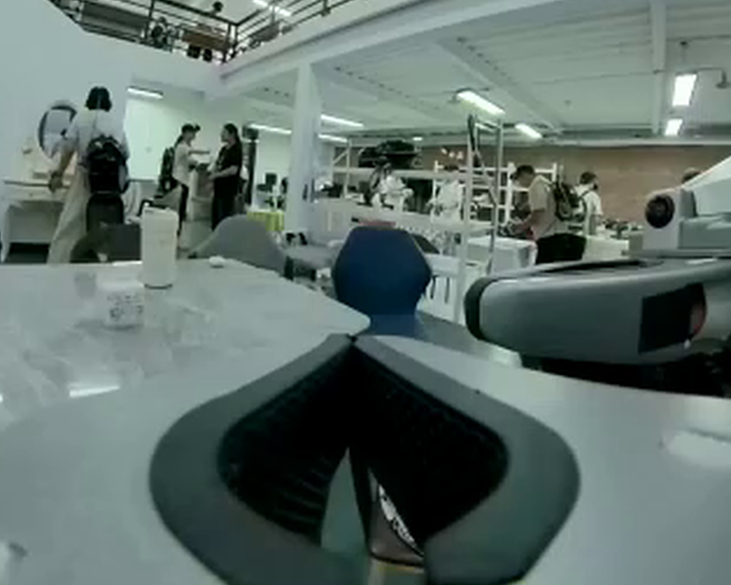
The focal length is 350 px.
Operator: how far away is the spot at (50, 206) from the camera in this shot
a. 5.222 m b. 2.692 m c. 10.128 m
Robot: b.
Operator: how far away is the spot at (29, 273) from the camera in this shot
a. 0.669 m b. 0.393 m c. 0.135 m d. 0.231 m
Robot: a.
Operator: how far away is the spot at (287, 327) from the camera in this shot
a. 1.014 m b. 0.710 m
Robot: b.
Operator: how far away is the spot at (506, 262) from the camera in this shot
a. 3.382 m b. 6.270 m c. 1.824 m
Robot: a.
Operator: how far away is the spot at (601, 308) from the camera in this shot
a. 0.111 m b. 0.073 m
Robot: a.
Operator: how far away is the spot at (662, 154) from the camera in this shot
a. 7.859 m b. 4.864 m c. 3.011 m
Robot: b.
